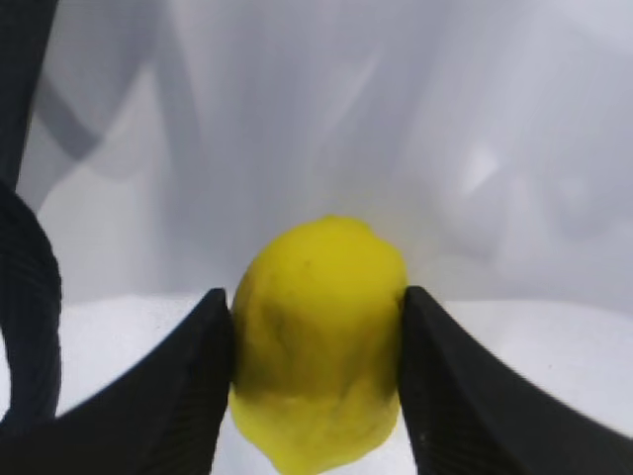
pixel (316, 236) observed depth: 4.7 inches
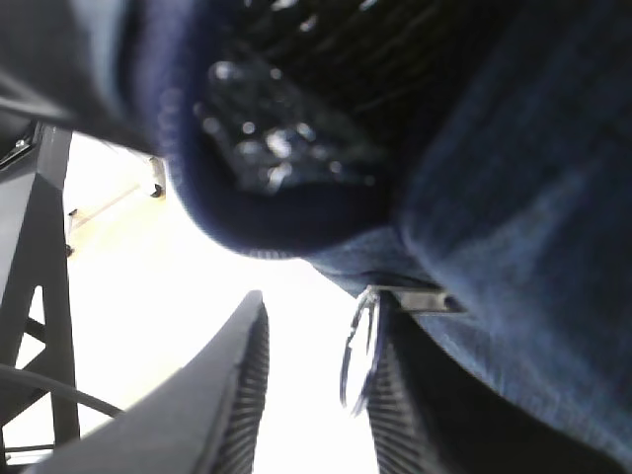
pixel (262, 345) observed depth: 4.2 inches
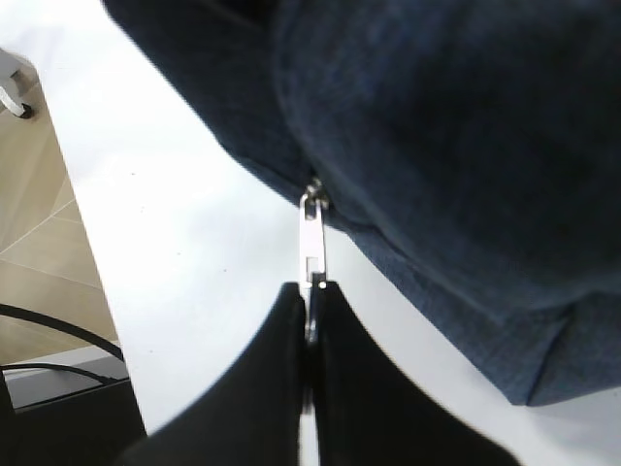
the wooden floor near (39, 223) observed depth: 51.6 inches
